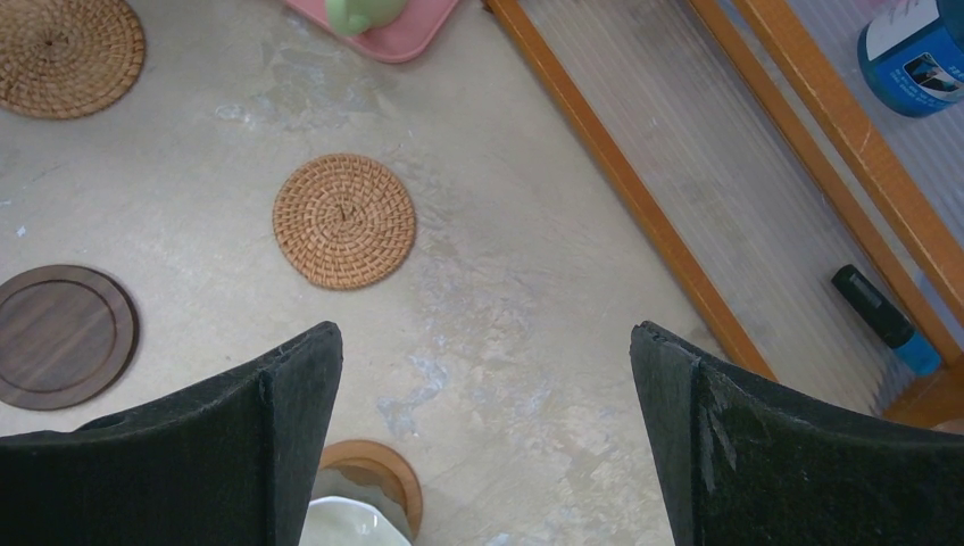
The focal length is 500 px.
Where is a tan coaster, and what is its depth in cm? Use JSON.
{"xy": [342, 204], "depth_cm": 35.4}
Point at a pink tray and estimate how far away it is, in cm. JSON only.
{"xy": [396, 42], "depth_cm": 38.1}
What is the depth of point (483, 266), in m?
0.371
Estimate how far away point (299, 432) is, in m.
0.116
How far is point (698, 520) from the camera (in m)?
0.103
